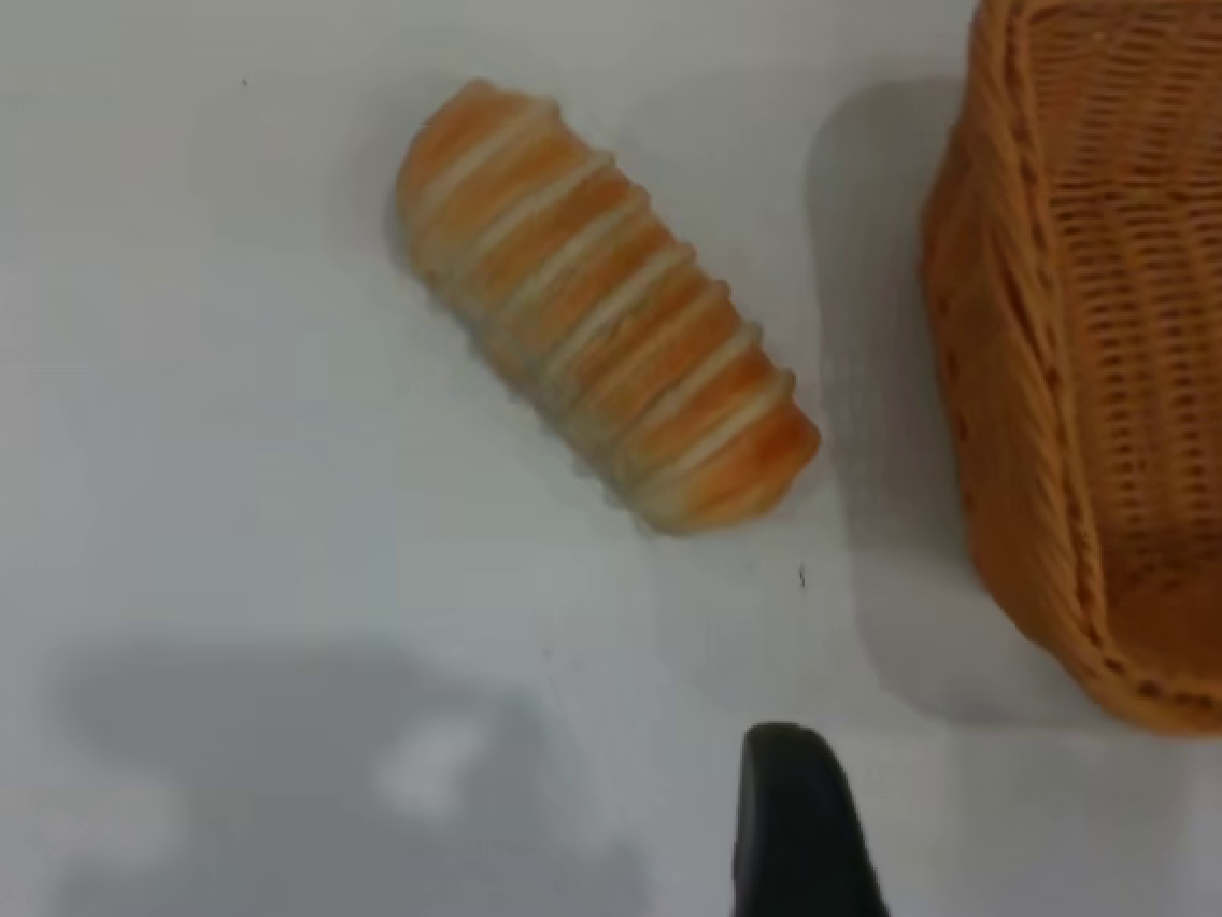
Measured end to end, the bread is approximately 143 millimeters.
The width across the bread works out to 63 millimeters.
In this image, the depth of the bread is roughly 354 millimeters.
